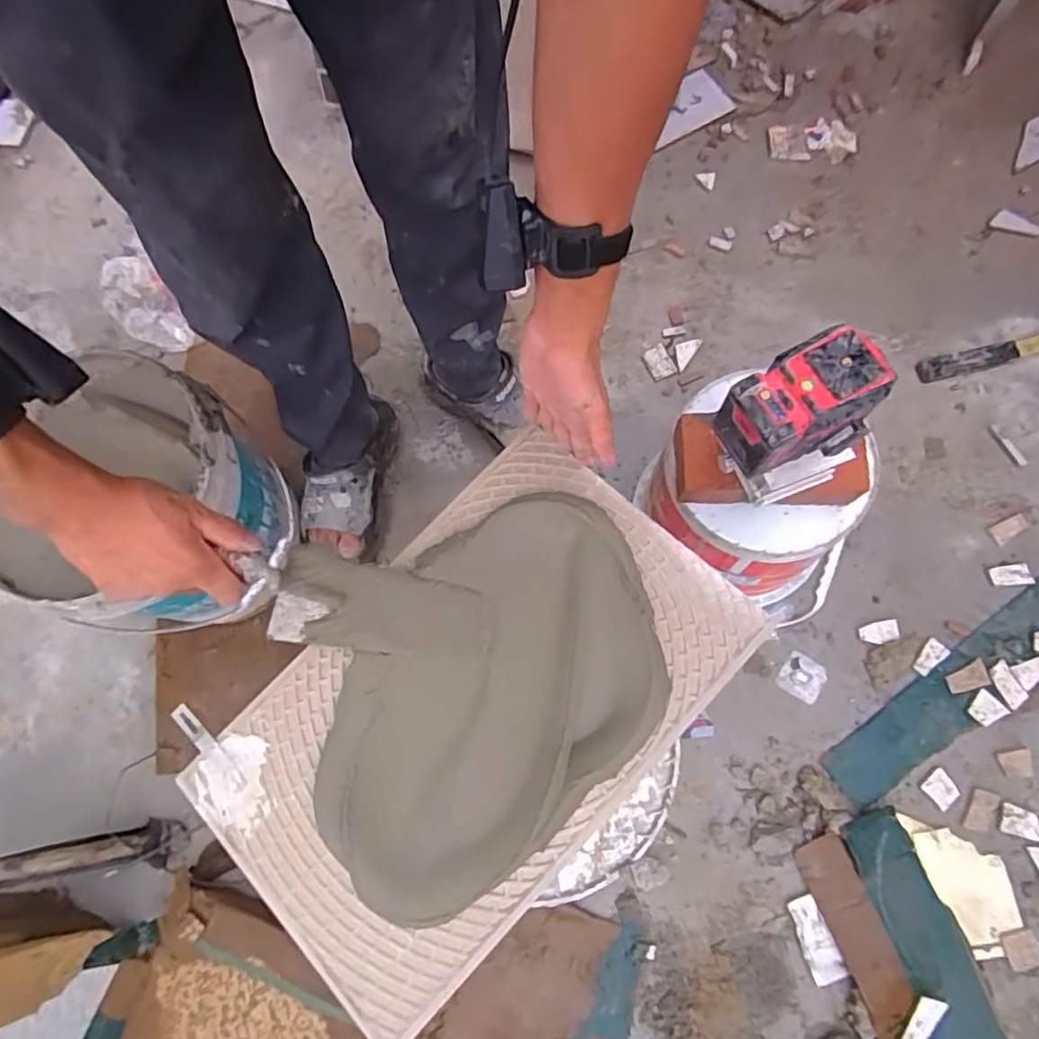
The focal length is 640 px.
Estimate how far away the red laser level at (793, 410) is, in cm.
58.1
